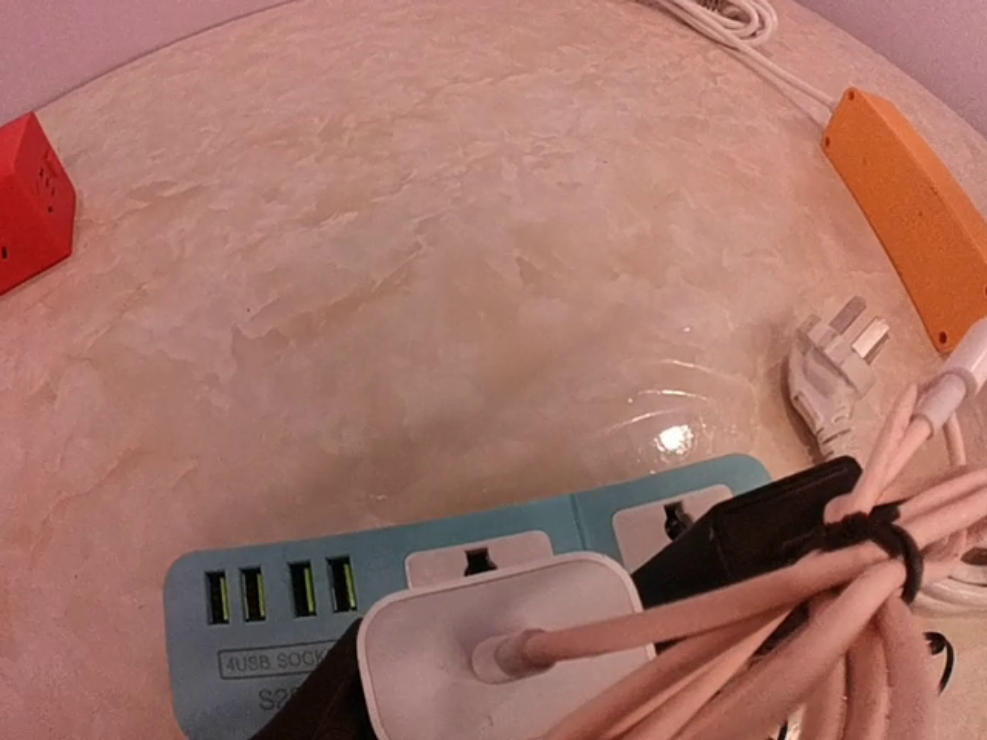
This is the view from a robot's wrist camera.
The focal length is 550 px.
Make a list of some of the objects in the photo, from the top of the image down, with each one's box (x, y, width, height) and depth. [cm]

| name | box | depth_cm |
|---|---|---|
| orange power strip | [824, 88, 163, 264] | 19.5 |
| white power plug | [787, 296, 101, 163] | 17.1 |
| blue power strip | [163, 455, 607, 285] | 11.0 |

